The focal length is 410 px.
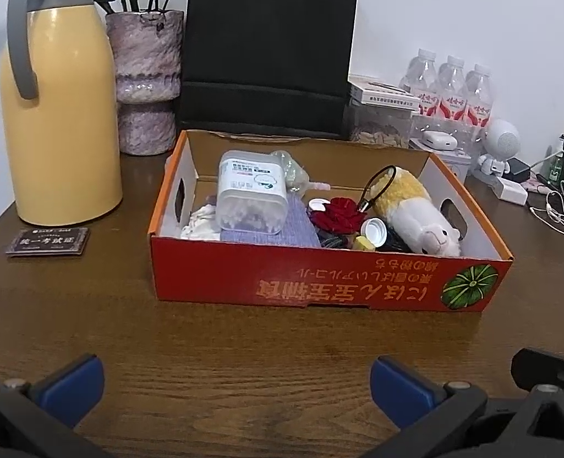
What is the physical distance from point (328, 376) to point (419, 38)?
25.28 inches

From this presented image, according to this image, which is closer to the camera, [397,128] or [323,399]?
[323,399]

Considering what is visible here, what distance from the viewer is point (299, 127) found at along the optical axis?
632 millimetres

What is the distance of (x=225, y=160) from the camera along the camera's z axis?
39.7 cm

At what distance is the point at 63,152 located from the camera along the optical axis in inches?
15.17

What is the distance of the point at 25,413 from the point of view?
0.235 feet

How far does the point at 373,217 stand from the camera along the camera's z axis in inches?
17.38

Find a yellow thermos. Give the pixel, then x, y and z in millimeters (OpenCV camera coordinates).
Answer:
[59,106], at (-223, -130, 361)

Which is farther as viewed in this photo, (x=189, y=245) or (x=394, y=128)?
(x=394, y=128)

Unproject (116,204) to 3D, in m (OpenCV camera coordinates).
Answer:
(-0.201, -0.033, 0.473)

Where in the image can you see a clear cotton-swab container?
(252,197)

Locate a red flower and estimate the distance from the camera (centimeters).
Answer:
(340, 214), 41.7 centimeters

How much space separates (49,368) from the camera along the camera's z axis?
0.836ft

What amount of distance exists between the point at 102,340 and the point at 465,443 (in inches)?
11.14

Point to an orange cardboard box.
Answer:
(315,281)

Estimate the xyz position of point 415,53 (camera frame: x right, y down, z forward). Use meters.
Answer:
(0.254, -0.330, 0.687)

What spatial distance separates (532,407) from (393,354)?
25.0 cm

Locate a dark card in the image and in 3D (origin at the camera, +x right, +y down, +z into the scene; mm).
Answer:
(48,241), at (-249, 10, 387)

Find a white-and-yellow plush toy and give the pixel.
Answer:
[420,216]

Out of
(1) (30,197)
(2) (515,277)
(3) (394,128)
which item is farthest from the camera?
(3) (394,128)

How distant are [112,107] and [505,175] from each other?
0.742 meters

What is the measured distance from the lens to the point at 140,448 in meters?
0.215

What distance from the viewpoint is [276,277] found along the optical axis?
0.328 m
